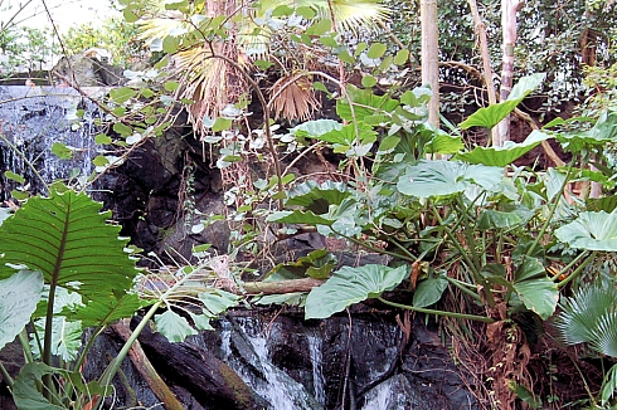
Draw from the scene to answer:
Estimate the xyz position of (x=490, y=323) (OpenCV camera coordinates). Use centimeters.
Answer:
(115, 76, 536)

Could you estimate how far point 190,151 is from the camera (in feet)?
29.5

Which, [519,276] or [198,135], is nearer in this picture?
[519,276]

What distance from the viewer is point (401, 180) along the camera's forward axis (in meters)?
4.84

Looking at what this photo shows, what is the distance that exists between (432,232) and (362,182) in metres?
0.55

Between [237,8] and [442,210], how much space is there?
5.94ft

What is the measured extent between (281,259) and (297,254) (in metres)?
0.26

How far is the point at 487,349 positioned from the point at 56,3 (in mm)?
3567

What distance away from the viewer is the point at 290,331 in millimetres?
6452

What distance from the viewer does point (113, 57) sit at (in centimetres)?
809

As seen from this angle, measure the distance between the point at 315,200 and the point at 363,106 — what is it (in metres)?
0.82

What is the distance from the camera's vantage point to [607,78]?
6.71 meters

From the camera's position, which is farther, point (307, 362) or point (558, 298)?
point (307, 362)

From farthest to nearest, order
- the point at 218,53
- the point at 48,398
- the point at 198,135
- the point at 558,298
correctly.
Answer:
the point at 198,135 → the point at 218,53 → the point at 558,298 → the point at 48,398

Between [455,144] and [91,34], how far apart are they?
4060 mm

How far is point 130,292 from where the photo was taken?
10.8 feet

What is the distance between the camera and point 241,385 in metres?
5.72

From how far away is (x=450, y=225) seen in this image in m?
5.19

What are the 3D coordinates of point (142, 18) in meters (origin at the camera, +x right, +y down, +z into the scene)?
(-1.27, -1.42, 6.34)

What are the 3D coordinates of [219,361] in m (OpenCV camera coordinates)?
(-0.62, 1.10, 5.71)

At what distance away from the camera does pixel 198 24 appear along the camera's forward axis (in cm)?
564

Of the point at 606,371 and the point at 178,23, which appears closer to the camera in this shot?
the point at 606,371

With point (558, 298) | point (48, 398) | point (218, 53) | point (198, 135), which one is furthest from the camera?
point (198, 135)
